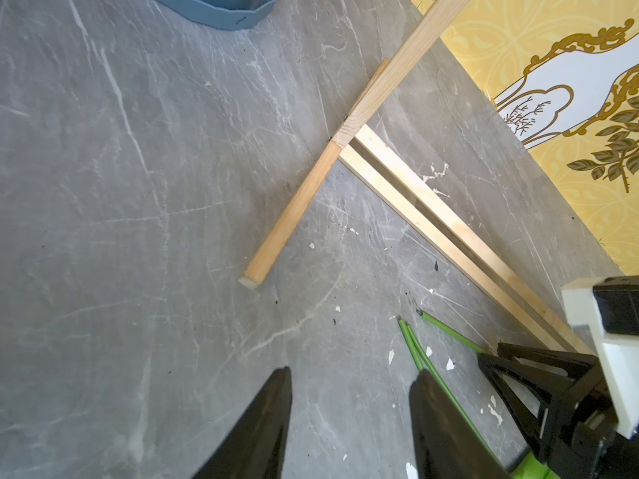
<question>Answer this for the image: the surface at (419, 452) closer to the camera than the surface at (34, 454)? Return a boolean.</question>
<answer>true</answer>
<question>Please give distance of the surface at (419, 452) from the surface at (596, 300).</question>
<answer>About 148 mm apart.</answer>
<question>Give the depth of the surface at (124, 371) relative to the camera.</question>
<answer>Depth: 147 mm.</answer>
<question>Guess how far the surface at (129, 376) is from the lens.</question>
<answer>148 mm, roughly.</answer>
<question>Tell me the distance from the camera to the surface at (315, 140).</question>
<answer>240 mm or so.</answer>
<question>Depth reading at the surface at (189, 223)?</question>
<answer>It's about 177 mm away.</answer>
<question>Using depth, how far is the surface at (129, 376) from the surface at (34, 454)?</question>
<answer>Somewhere around 37 mm.</answer>
